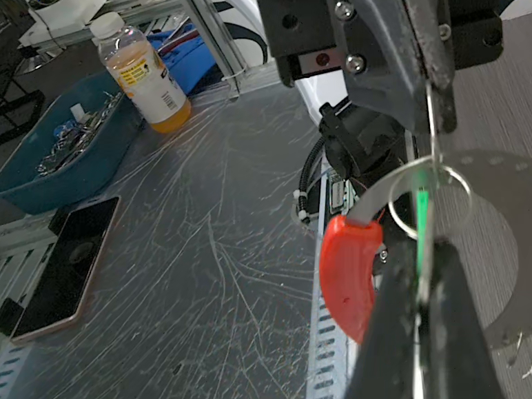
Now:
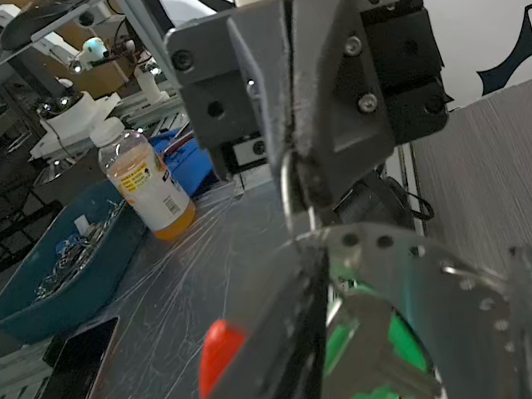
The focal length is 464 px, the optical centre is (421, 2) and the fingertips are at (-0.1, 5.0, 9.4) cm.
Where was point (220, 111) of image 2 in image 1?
[294, 24]
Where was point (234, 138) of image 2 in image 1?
[303, 50]
